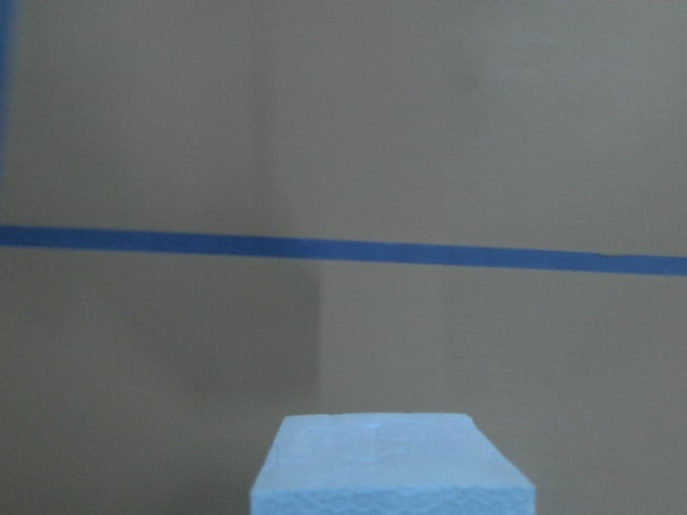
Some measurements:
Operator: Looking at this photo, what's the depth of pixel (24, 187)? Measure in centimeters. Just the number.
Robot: 23.8
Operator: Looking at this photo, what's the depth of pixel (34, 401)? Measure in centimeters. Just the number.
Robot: 23.4
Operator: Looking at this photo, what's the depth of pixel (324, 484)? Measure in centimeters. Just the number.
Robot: 12.6
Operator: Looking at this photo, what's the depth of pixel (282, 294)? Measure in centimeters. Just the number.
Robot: 25.1
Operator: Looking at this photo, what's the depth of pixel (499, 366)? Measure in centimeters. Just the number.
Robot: 26.9
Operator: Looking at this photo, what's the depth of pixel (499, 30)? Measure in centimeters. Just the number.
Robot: 26.3
